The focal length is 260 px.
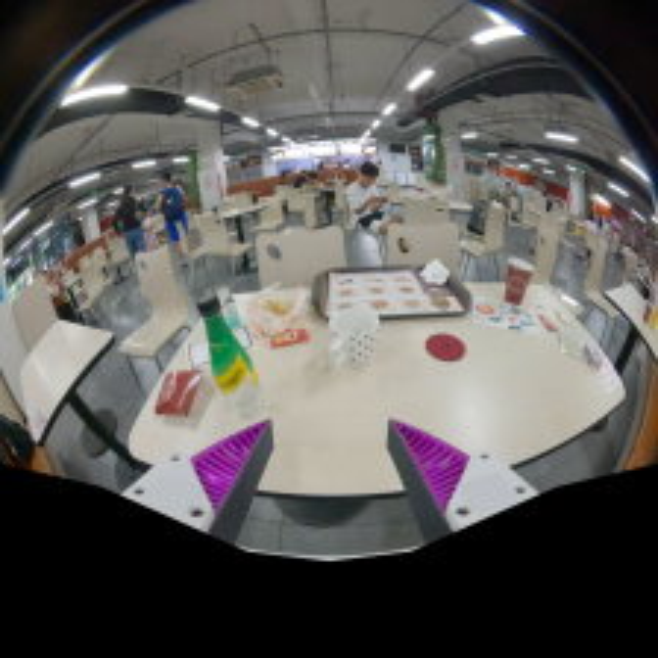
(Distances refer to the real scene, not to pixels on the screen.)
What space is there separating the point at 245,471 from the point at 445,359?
0.46 metres

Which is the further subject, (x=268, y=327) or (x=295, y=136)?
(x=295, y=136)

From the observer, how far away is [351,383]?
1.467 feet

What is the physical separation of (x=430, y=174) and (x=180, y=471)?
6.99m

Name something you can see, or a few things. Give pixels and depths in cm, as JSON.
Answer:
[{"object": "green bottle", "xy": [227, 342], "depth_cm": 32.2}]

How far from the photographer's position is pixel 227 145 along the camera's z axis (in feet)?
18.82

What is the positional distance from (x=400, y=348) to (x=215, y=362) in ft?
1.16

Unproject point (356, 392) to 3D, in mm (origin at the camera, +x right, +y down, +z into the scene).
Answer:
(45, 110, 428)

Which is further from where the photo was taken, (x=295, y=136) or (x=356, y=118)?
(x=295, y=136)

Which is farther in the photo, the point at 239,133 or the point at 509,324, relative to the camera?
the point at 239,133

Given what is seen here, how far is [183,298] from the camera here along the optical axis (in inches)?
49.71

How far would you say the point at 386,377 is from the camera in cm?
45.1

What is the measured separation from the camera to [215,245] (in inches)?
87.24

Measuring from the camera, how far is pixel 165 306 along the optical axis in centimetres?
130.6

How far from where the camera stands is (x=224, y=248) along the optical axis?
2189mm

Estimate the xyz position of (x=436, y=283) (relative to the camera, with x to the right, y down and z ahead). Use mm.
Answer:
(318, -133, 722)

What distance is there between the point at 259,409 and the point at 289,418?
0.05m

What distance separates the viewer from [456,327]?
55.3cm
